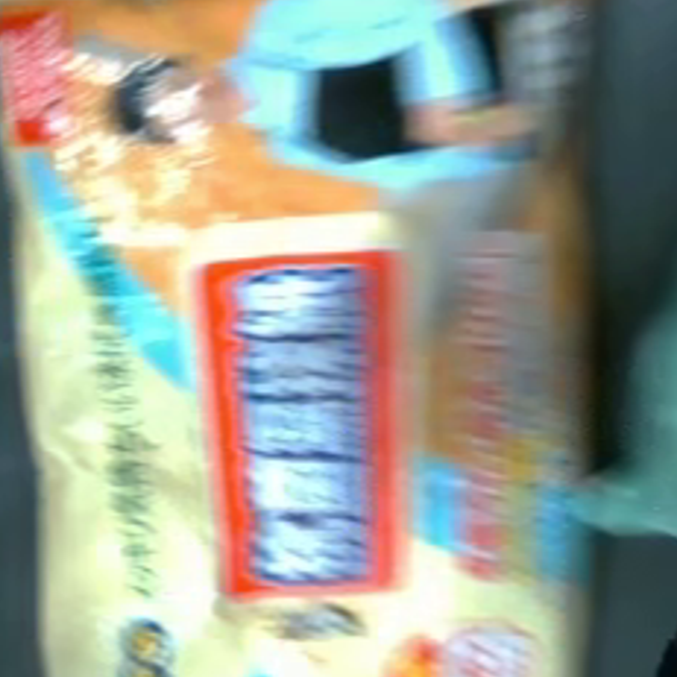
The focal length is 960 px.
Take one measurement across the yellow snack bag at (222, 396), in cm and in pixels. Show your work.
Real span: about 12.4 cm
Endpoints: (26, 412), (572, 369)
Span in the image = sqrt((572 - 26)^2 + (412 - 369)^2) = 548 px
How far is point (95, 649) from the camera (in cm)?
22.1
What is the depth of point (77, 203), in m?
0.197
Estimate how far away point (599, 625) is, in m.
0.236
